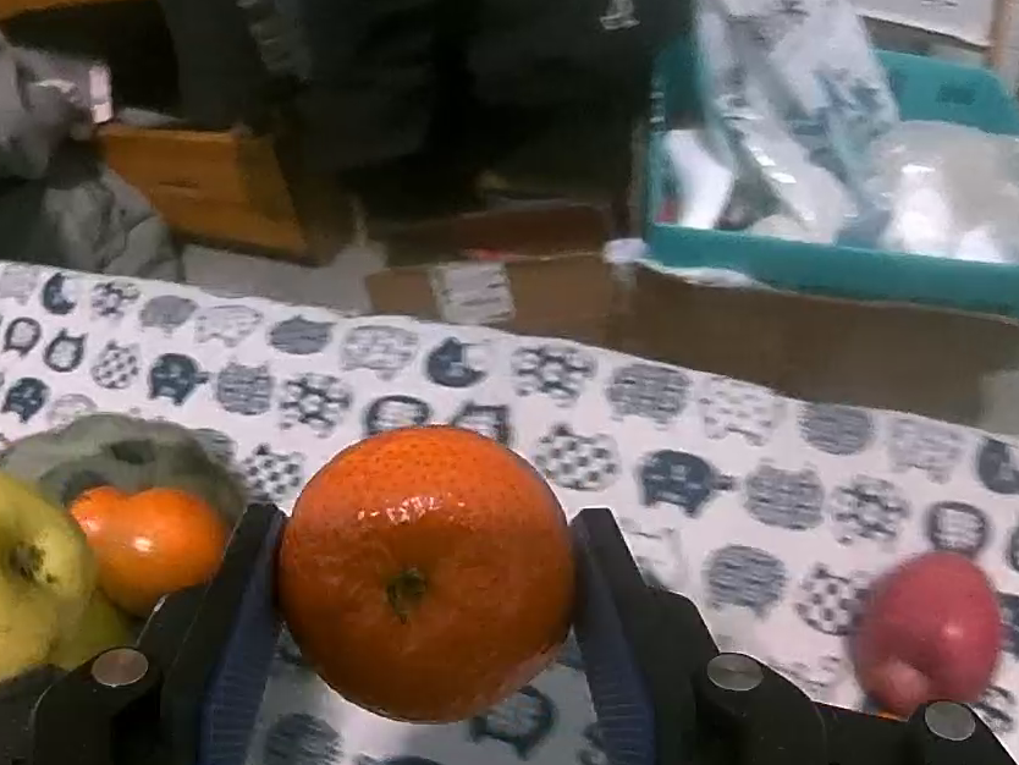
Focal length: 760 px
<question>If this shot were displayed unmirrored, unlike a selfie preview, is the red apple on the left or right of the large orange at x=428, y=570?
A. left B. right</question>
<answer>B</answer>
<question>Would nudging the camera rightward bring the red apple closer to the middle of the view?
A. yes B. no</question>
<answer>A</answer>
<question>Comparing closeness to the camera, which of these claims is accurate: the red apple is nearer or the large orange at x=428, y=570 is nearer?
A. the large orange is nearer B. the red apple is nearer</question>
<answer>A</answer>
